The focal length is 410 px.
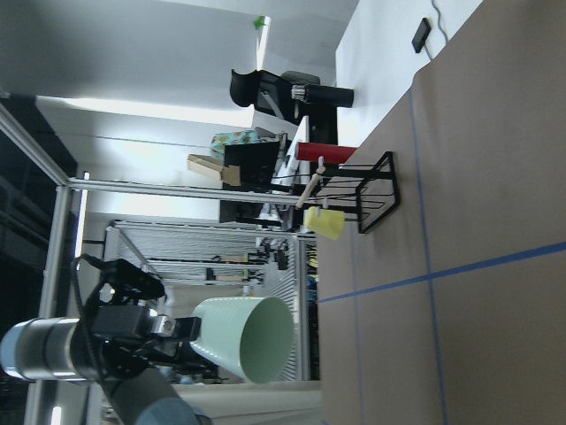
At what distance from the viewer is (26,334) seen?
513 mm

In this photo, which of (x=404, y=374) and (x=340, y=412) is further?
(x=340, y=412)

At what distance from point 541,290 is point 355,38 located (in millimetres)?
1312

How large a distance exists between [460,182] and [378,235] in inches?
13.39

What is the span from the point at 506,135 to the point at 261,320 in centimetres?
42.5

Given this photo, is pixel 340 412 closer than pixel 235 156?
Yes

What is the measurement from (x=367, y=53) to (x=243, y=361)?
1.269m

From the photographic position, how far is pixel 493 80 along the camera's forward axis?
1.969 ft

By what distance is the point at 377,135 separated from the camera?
1.031 m

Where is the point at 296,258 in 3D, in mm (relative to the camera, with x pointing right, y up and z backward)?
(71, -251, -2139)

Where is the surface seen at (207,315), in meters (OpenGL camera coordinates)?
(-0.074, -0.103, -0.401)

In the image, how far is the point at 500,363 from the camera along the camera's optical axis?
1.819 feet

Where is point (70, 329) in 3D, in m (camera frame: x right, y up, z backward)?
(-0.254, -0.141, -0.485)

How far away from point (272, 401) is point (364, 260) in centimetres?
111.4

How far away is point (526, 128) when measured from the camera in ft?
1.744

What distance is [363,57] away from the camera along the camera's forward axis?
4.756 ft

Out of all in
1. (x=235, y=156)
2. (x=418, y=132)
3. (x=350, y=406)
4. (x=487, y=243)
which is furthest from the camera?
(x=235, y=156)

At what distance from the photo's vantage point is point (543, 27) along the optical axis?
0.511 meters

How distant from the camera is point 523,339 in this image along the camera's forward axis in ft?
1.691

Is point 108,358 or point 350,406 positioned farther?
point 350,406

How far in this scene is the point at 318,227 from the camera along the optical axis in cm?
100.6

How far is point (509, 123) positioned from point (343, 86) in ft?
3.847

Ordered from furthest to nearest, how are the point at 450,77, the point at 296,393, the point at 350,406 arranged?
the point at 296,393 > the point at 350,406 > the point at 450,77
